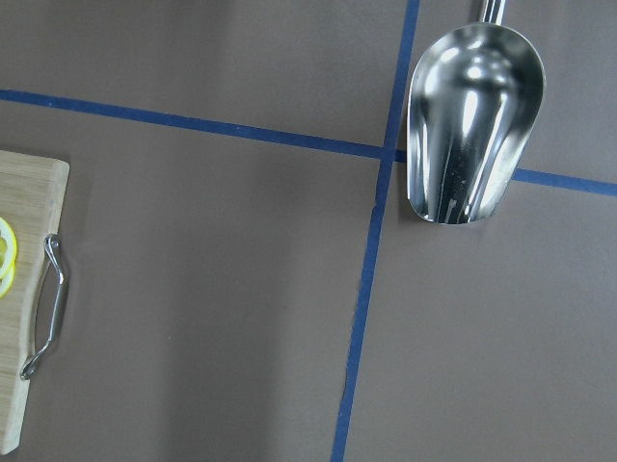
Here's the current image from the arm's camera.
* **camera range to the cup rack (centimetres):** cup rack not visible
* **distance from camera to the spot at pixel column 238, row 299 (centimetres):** 36.5
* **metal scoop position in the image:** column 471, row 119
